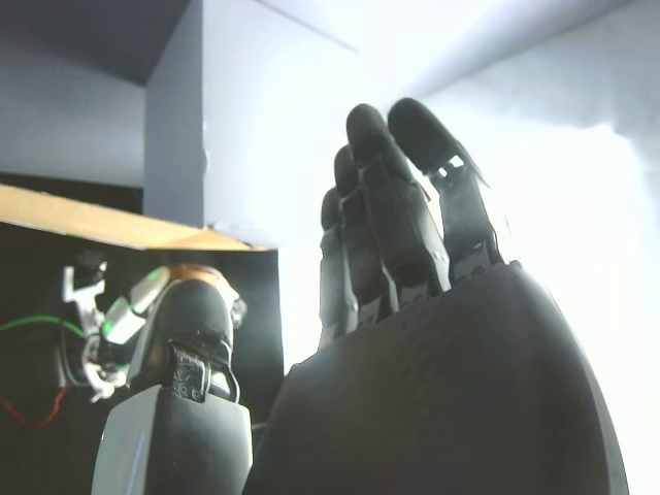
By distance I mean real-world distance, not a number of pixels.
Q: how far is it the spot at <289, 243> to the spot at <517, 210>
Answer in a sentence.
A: The distance separating the spot at <289, 243> and the spot at <517, 210> is roughly 21.2 centimetres.
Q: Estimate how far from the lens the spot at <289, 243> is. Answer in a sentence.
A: Measured from the camera, the spot at <289, 243> is 25.2 centimetres away.
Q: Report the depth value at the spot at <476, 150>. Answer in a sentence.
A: From where the picture was taken, the spot at <476, 150> is about 35.0 centimetres away.
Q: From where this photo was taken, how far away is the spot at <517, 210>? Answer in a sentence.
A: The spot at <517, 210> sits 31.4 centimetres from the camera.
